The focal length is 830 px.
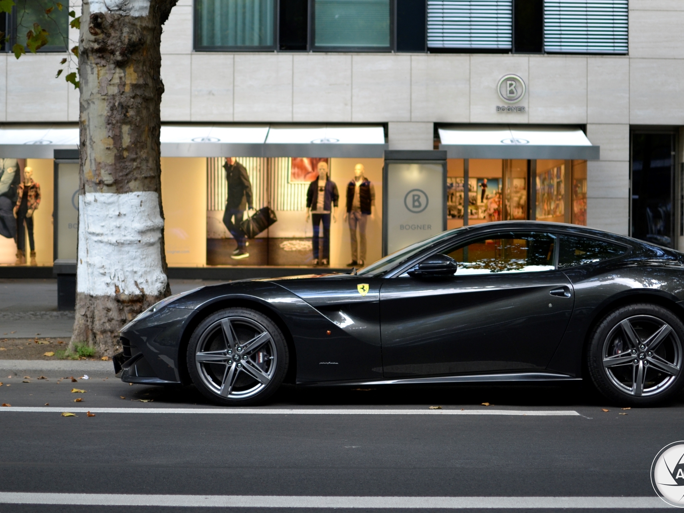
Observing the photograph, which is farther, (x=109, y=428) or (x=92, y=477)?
(x=109, y=428)

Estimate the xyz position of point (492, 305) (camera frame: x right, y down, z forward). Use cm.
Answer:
(103, 33, 564)

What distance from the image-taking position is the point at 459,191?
17.1 meters

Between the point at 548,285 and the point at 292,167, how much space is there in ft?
38.6

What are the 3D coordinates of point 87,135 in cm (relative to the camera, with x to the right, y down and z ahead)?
(-229, -108, 754)

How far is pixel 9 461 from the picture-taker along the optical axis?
4278 millimetres

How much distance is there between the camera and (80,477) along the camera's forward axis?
3.97 m

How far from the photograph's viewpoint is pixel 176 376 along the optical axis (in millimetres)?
5754

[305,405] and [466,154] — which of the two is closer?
[305,405]

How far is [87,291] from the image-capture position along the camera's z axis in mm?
7597

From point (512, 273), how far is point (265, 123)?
38.2ft

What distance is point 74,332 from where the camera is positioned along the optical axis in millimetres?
7667

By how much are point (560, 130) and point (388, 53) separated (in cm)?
380

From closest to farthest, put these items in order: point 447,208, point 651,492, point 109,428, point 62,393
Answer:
point 651,492 → point 109,428 → point 62,393 → point 447,208

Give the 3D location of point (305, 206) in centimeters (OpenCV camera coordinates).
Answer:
(-75, -103, 1710)

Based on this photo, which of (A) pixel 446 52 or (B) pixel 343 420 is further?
(A) pixel 446 52

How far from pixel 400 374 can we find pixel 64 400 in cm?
247

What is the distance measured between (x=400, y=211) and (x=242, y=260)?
17.8ft

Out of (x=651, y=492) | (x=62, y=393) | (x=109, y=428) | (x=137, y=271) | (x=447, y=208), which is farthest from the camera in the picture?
(x=447, y=208)

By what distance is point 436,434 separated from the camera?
16.1 ft

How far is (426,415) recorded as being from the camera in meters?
5.47

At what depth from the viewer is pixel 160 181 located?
7.68m

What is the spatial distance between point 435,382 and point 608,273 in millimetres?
1419
